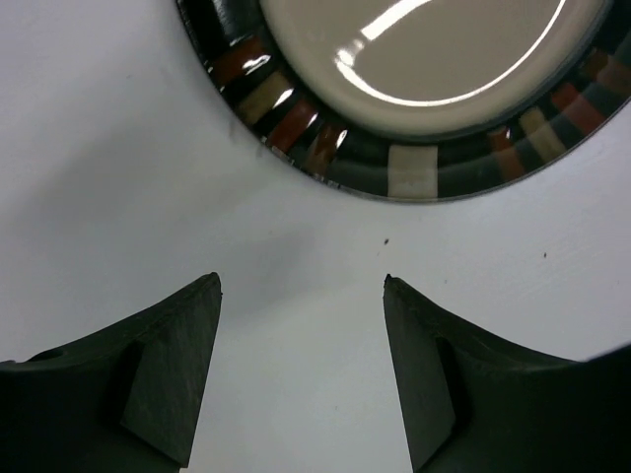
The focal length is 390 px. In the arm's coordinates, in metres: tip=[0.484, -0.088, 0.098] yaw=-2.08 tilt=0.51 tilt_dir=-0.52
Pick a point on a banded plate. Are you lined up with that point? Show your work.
Banded plate: pixel (425, 59)
Where the gripper would land: (306, 221)
Offset right in the image ≈ 0.058 m
Offset up in the image ≈ 0.084 m
Image right, in the arm's axes = (cos(yaw), sin(yaw)) = (cos(-2.08), sin(-2.08)) = (-0.487, -0.873)
Image up, in the arm's axes = (-sin(yaw), cos(yaw)) = (0.873, -0.487)
Move = offset right · image right + offset up · image up = 0.058 · (-0.487, -0.873) + 0.084 · (0.873, -0.487) = (0.045, -0.092) m
New position = tip + move = (0.484, -0.088) + (0.045, -0.092) = (0.529, -0.180) m
Distance to move = √(0.045² + (-0.092)²) = 0.102 m
Lined up (within 0.02 m)? 0.102 ≥ 0.02, so no
